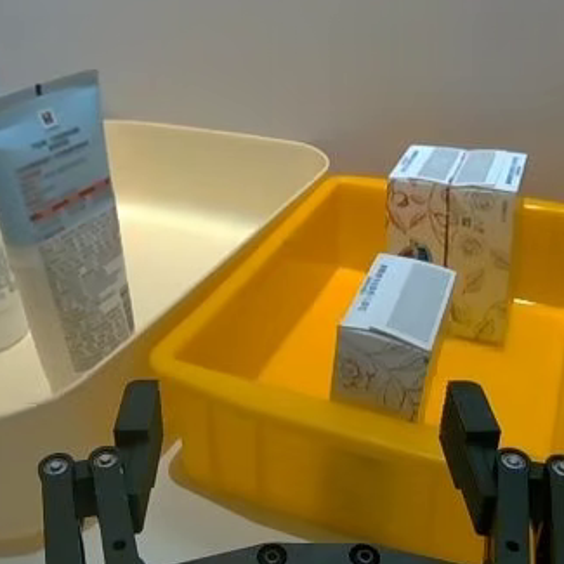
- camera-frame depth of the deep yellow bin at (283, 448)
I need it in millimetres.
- Approximately 277 mm.
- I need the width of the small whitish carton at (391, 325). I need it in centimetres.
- Best guess: 3.4 cm.
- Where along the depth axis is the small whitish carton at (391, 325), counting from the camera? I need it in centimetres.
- Maybe 25.2 cm.
